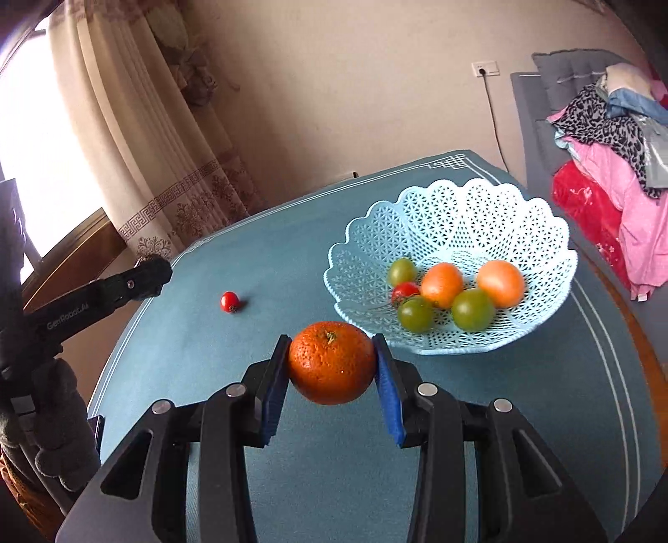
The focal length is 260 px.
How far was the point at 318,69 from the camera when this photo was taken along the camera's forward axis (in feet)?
3.43

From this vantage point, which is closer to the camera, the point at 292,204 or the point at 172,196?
the point at 292,204

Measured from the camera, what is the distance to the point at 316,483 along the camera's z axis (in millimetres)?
143

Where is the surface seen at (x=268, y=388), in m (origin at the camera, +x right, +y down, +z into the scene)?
(-0.022, 0.039, 0.082)

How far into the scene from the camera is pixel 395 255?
0.27m

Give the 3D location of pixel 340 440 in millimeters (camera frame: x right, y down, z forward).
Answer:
(7, 123, 164)

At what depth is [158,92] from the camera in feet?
2.36

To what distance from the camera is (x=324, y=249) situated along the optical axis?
36.9 cm

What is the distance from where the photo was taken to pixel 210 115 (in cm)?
112.4

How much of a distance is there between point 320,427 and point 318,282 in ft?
0.59

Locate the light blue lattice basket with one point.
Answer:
[459, 217]

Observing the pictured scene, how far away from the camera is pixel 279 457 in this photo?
16.8 centimetres

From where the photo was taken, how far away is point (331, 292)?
0.20 m

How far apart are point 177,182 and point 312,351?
910mm

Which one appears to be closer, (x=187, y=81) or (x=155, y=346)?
(x=155, y=346)

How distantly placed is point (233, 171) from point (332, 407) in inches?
57.29

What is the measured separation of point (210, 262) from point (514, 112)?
1.76m

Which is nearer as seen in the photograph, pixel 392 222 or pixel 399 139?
pixel 392 222
